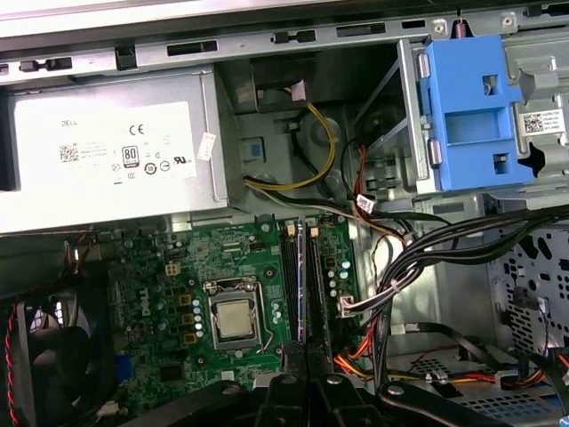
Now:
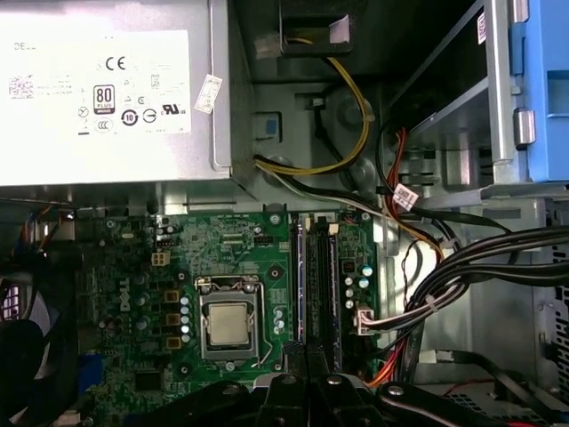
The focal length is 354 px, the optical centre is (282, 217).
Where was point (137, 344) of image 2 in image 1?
[159, 343]
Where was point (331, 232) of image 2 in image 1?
[312, 235]
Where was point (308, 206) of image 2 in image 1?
[293, 214]
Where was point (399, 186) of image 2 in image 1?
[359, 196]
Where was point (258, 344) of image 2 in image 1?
[260, 333]
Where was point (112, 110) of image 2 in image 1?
[137, 164]
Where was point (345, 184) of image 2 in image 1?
[322, 193]
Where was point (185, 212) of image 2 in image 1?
[189, 228]
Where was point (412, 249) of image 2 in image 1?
[383, 242]
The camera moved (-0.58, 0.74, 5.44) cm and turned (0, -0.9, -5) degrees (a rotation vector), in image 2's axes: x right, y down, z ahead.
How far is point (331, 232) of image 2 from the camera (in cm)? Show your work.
In image 1: (312, 235)
Lens distortion: small
Corrected for the turn = (312, 235) rotated by (0, 0.9, 5) degrees = (316, 238)
Parallax in x = 316 - 331 = -15 px
Pixels from centre = 316 - 282 = 34 px
Depth = (focal length × move right - pixels from centre × move ahead) / parallax = (354 × (-0.58) - 34 × 5.44) / (-15) = (-205.32 - 184.96) / (-15) = -390.28 / (-15) = 26.0 cm
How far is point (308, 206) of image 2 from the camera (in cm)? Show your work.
In image 1: (293, 214)
Lens distortion: small
Corrected for the turn = (293, 214) rotated by (0, 0.9, 5) degrees = (299, 215)
Parallax in x = 299 - 308 = -9 px, too small to triangulate
Depth ≈ 28.8 cm
